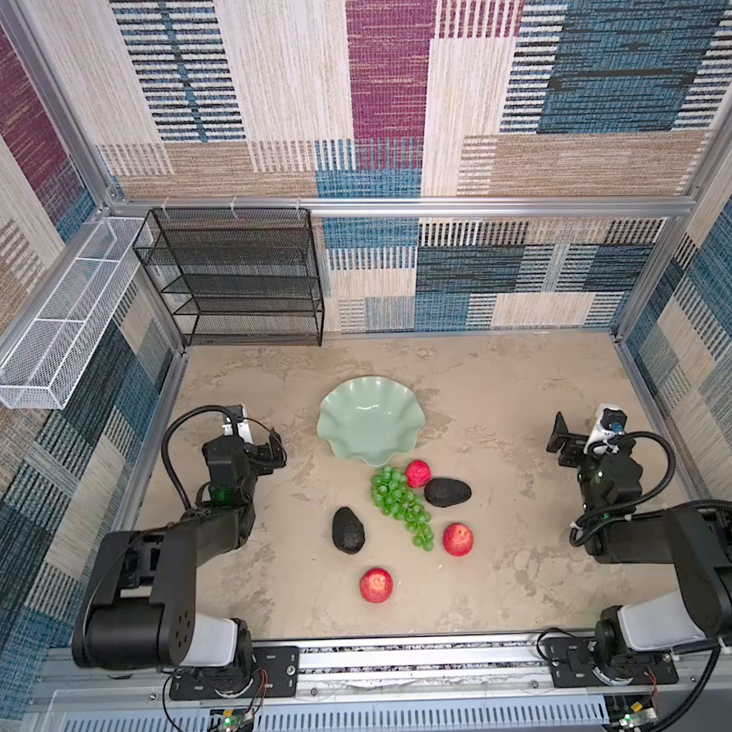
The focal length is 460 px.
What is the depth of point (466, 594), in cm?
82.7
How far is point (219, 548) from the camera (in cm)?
61.9
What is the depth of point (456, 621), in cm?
80.2
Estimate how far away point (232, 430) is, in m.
0.792
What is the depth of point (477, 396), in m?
1.121
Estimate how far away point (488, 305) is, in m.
1.214
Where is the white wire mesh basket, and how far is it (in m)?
(41, 373), 0.712 m
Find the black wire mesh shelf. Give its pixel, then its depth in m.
(226, 276), 1.126 m
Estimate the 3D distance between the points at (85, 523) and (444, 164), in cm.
98.2
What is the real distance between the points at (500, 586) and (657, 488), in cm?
33.2
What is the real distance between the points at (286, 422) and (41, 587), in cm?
51.7
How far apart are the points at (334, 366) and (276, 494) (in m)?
0.365
